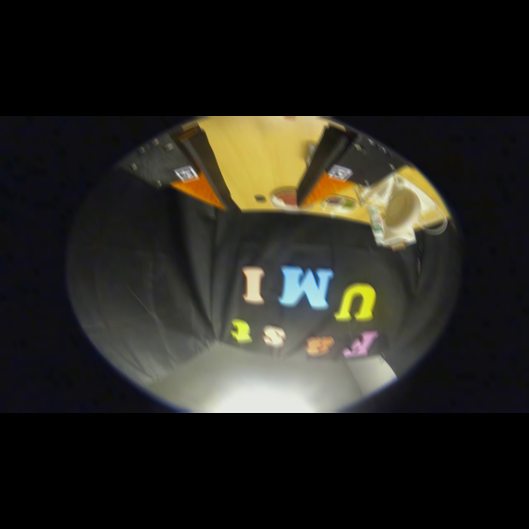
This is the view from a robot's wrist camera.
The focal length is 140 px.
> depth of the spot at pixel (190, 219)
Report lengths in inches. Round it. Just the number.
31
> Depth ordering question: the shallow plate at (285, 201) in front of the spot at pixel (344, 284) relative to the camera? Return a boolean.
true
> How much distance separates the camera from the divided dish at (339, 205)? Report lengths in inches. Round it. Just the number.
19
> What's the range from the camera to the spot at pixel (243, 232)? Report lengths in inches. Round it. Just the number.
38
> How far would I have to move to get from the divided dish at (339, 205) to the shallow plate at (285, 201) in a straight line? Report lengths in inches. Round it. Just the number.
10
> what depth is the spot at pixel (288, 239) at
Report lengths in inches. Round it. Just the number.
34
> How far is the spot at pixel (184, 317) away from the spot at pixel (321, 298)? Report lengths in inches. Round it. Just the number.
39
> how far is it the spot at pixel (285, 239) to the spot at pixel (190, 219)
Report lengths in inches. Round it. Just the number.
27
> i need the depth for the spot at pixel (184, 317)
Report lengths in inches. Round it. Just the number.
31
